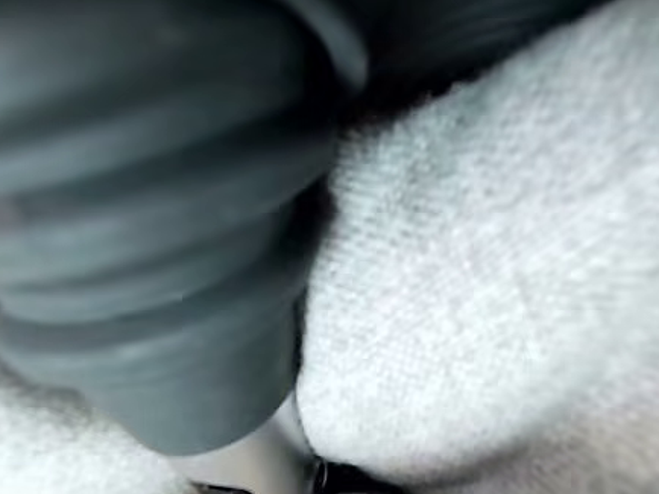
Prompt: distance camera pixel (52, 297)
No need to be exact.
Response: ~48 millimeters.

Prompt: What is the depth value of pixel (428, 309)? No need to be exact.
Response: ~59 millimeters.

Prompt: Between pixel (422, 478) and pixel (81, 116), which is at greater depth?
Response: Pixel (422, 478).

